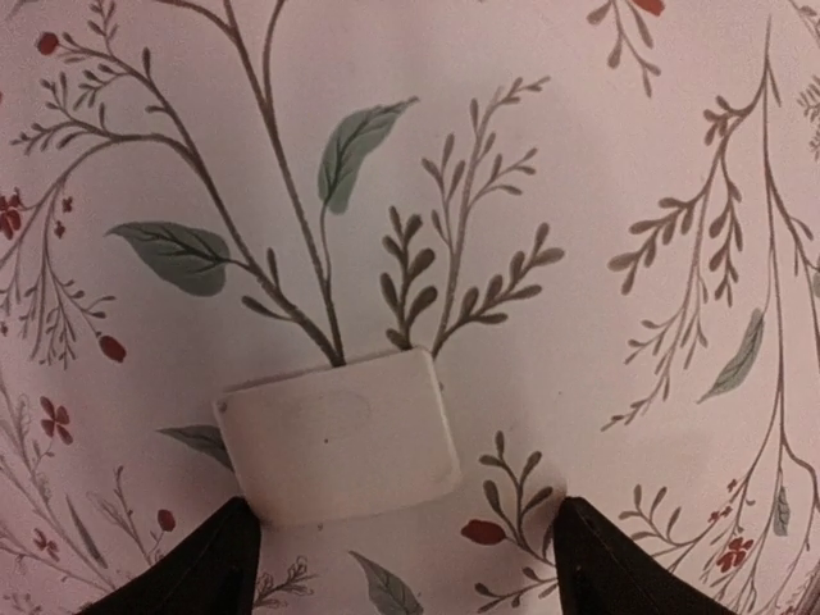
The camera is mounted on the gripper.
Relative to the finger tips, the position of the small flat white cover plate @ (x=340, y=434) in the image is higher.
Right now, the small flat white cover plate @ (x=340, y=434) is 3 cm from the gripper tips.
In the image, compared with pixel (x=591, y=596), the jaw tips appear higher.
